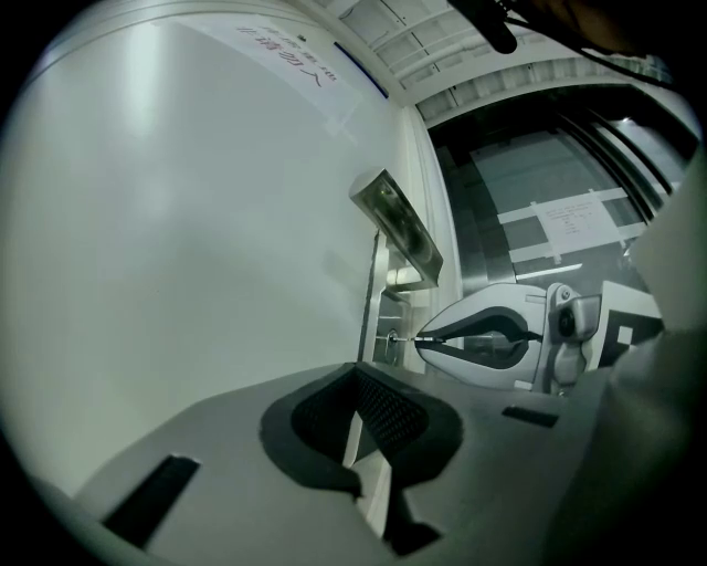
- how far the handle at column 400, row 227 from the keyhole at column 387, row 337
Report lengths in inches. Leave out the unit.
= 4.2
- Which of the handle at column 400, row 227 and the keyhole at column 387, row 337 is the camera farther from?
= keyhole
- Given 7in, is the surface at column 305, row 202 nearer the camera than that?
= Yes
- The surface at column 455, row 243 nearer to the lens than the surface at column 213, row 186?
= No
- The surface at column 485, row 295 and the surface at column 231, row 226: which of them is farther from the lens?
= surface at column 485, row 295
- Estimate depth: the surface at column 454, row 353. Report lengths in inches. Leave out the unit.
= 4.6
